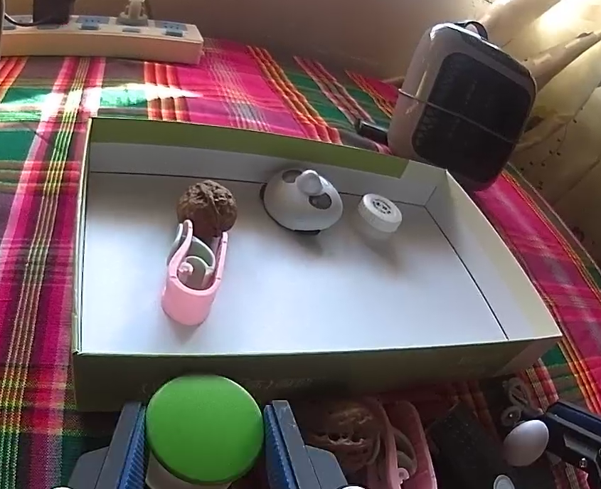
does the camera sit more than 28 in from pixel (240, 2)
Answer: No.
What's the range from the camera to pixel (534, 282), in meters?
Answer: 0.324 m.
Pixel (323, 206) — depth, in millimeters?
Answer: 238 mm.
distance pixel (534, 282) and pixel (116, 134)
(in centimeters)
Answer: 32.0 cm.
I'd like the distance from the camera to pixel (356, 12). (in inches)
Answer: 22.2 in.
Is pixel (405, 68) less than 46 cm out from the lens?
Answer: No.
